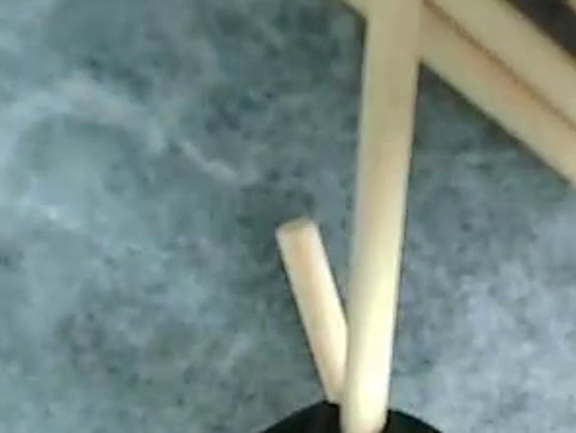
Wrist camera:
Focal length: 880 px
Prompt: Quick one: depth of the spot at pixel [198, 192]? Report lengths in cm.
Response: Roughly 12.2 centimeters

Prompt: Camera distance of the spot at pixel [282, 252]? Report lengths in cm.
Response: Roughly 12.3 centimeters

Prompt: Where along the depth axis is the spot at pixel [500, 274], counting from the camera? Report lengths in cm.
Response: Roughly 12.0 centimeters

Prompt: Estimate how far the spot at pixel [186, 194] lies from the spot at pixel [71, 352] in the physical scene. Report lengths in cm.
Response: Roughly 3.1 centimeters

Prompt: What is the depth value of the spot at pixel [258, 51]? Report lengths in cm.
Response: Roughly 11.4 centimeters

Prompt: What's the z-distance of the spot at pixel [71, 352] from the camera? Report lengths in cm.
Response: Roughly 13.3 centimeters

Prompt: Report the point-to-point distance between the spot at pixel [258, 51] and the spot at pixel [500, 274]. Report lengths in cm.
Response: Roughly 4.4 centimeters

